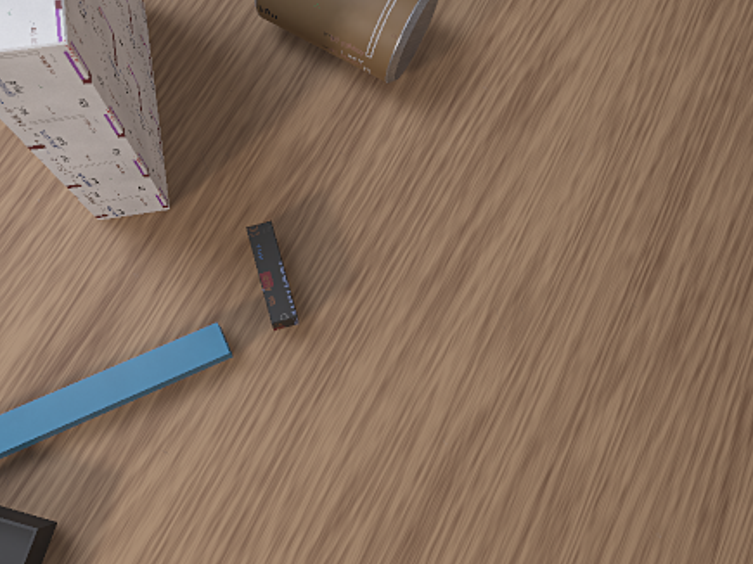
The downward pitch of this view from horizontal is 76°.
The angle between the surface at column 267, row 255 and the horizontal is 0°.
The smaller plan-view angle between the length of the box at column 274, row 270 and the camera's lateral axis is 73°.
